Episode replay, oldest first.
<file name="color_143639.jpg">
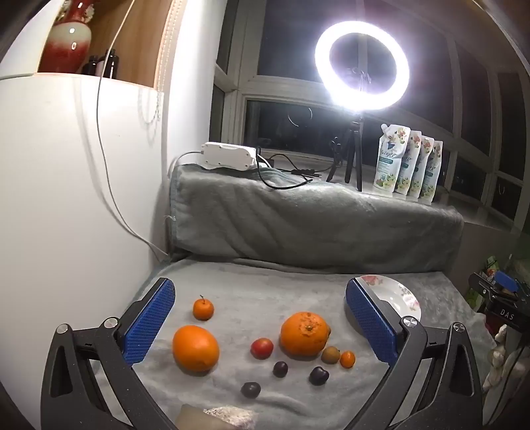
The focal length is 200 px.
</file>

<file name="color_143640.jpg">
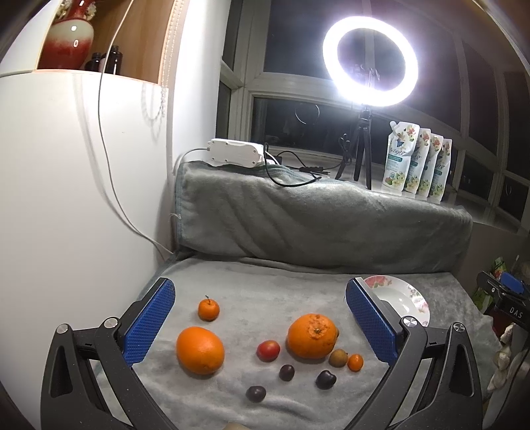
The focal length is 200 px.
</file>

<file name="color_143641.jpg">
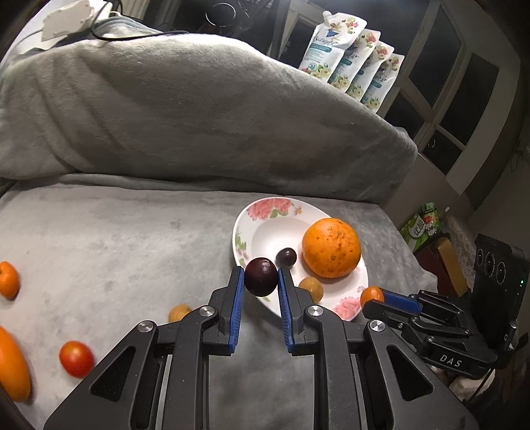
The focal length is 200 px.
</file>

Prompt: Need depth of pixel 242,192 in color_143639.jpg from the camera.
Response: 0.417 meters

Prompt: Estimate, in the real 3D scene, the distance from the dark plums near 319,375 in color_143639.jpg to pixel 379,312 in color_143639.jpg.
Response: 0.223 meters

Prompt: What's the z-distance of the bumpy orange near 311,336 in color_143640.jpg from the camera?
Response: 0.242 meters

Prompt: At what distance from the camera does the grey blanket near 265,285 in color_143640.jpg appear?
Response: 0.403 meters

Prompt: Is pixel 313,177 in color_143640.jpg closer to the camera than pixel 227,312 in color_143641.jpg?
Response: nope

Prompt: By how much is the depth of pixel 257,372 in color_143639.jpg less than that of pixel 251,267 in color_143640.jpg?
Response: 0.220 meters

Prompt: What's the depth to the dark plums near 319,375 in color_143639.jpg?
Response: 0.211 meters

